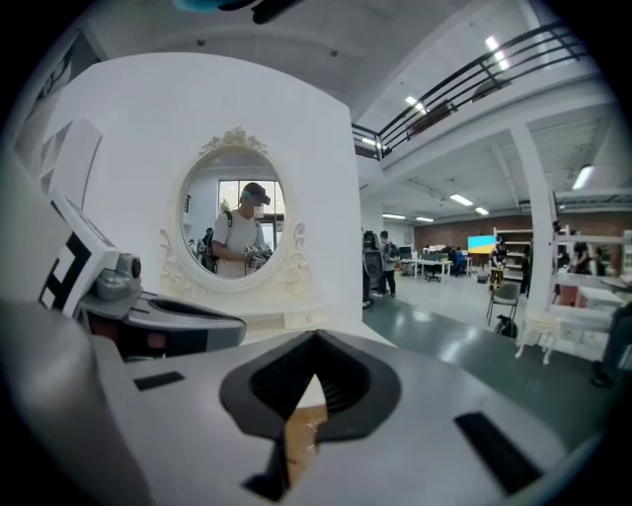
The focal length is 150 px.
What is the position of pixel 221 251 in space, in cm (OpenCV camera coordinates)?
(-39.3, -1.4, 55.6)

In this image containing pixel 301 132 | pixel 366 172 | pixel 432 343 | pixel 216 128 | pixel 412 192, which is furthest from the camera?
pixel 412 192

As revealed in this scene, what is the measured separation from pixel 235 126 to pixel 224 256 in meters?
0.574

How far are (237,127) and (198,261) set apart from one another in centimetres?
59.6

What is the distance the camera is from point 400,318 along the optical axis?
2.088 m

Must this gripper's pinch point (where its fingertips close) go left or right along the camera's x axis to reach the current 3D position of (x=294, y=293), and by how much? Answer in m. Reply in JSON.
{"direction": "left", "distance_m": 0.089}

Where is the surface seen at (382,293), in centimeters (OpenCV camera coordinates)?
(149.5, 86.9, 319.8)

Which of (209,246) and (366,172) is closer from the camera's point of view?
(209,246)

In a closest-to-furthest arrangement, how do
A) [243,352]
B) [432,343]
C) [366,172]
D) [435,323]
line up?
[243,352]
[432,343]
[435,323]
[366,172]

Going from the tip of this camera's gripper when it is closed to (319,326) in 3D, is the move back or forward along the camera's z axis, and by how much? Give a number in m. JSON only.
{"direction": "forward", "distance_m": 0.437}

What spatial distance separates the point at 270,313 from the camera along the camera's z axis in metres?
0.487

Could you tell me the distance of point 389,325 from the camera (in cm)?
192.8

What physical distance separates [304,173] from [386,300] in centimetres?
300.2

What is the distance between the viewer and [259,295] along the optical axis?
586 millimetres

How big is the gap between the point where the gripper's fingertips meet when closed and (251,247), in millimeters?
564

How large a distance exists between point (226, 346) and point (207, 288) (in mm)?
545

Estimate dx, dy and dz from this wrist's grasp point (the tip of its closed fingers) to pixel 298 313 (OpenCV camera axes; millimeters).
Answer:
(-59, 160, 410)

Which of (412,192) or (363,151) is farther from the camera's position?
(412,192)

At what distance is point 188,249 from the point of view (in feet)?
1.609

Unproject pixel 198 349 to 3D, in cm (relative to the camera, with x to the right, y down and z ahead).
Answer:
(-8.5, 6.8, 8.0)

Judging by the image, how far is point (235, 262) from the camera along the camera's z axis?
1.881 feet

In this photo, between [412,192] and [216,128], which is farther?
[412,192]

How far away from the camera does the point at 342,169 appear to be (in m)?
0.719

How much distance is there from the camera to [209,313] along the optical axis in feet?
0.407

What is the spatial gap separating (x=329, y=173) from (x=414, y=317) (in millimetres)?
2464

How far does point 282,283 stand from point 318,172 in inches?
20.98

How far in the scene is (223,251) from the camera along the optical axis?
1.832ft
